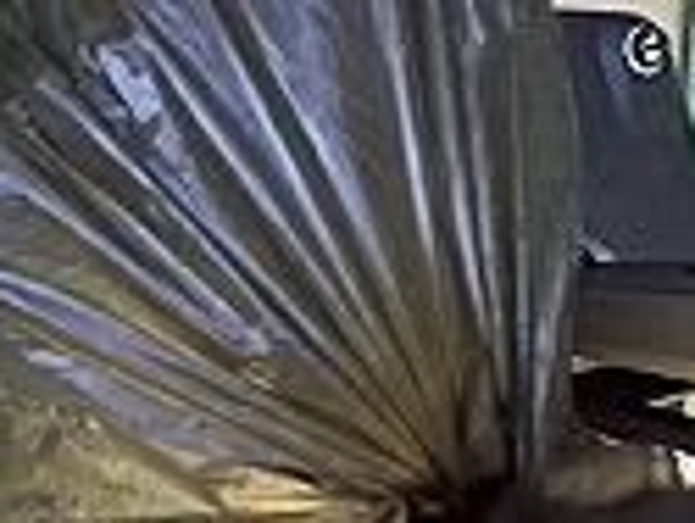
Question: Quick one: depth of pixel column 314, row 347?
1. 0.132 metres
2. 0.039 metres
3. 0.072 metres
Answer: 1

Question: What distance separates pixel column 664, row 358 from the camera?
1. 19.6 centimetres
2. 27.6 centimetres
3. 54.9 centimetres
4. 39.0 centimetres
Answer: 1

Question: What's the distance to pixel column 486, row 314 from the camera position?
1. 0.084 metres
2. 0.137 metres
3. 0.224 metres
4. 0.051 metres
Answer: 2

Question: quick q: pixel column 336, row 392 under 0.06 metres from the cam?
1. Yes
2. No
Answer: 2

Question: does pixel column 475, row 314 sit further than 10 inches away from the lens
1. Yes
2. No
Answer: 2

